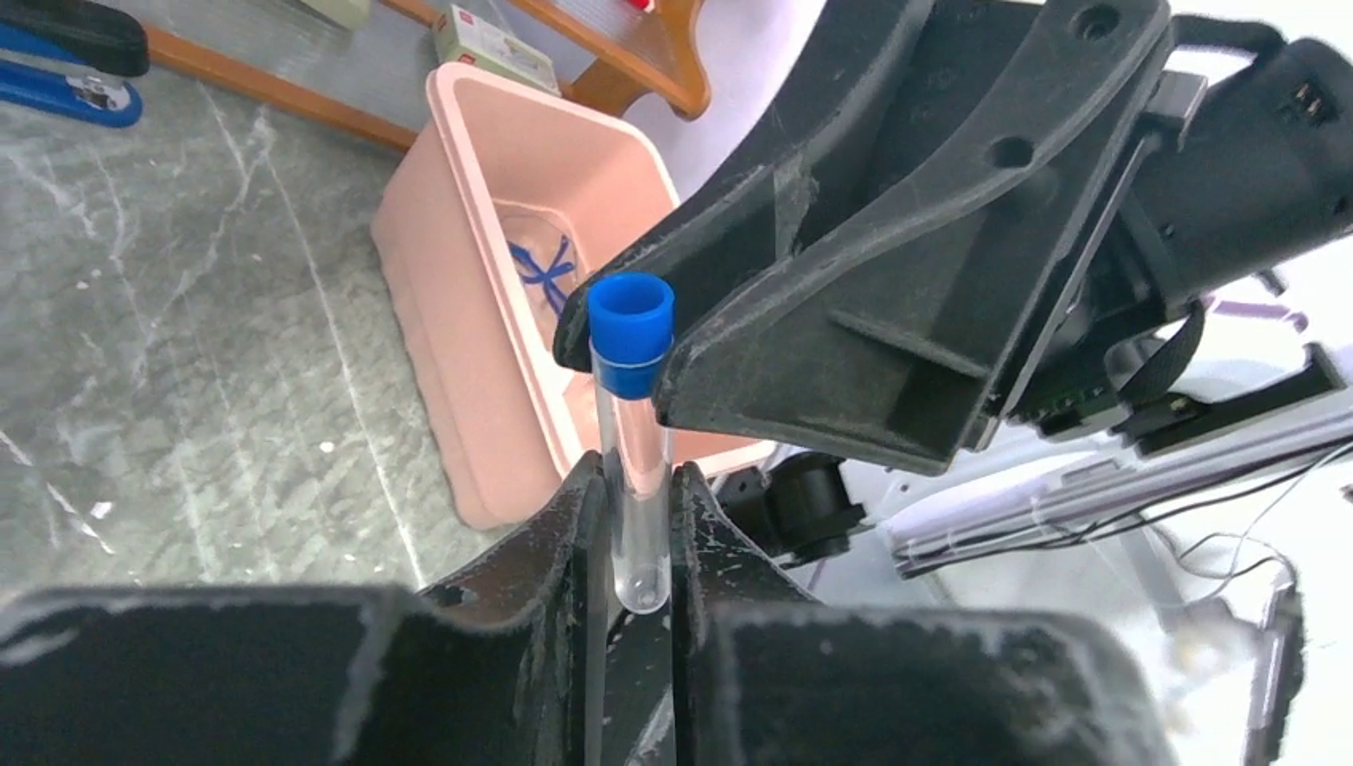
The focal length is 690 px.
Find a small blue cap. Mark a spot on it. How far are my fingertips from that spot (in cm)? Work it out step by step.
Where the fingertips would meet: pixel (646, 468), depth ~ 14.9 cm
Small blue cap: pixel (632, 299), depth ~ 10.8 cm
Ahead = object depth - fingertip depth = 10.8 - 14.9 = -4.1 cm
Right of the fingertips ~ -0.1 cm
Down from the fingertips ~ -3.1 cm
Total distance = sqrt(ahead**2 + right**2 + down**2) = sqrt((-4.1)**2 + (-0.1)**2 + (-3.1)**2) = 5.1 cm
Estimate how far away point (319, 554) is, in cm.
38.6
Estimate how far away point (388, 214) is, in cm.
47.5
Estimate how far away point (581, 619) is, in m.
0.084
